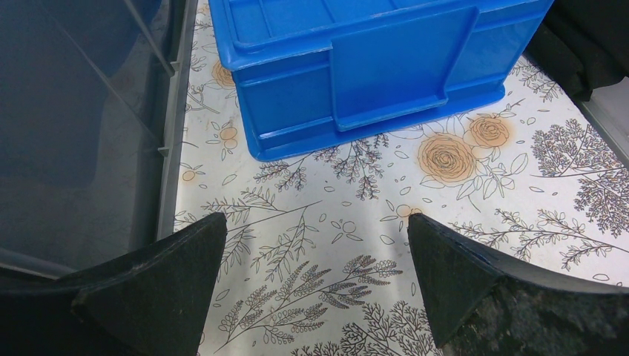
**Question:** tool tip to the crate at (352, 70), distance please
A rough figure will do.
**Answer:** 9 centimetres

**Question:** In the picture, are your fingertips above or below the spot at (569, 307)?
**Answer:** above

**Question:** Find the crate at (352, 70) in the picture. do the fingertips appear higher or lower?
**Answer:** lower

